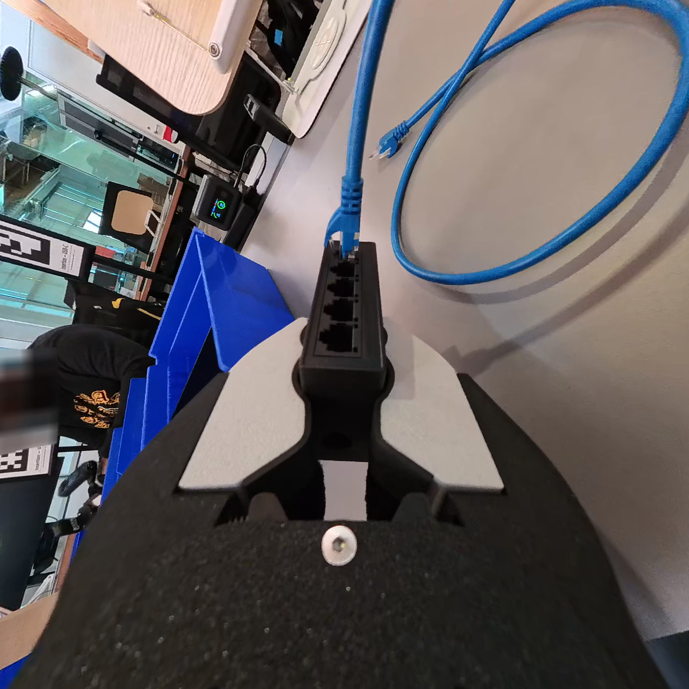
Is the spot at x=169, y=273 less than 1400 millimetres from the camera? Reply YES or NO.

NO

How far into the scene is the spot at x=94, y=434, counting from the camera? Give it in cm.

about 115 centimetres

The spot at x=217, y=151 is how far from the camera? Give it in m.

about 1.57 metres

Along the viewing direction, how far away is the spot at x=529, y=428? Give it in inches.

about 5 inches

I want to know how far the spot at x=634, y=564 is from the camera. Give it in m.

about 0.10 metres

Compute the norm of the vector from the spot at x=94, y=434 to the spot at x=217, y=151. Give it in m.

about 1.50 metres

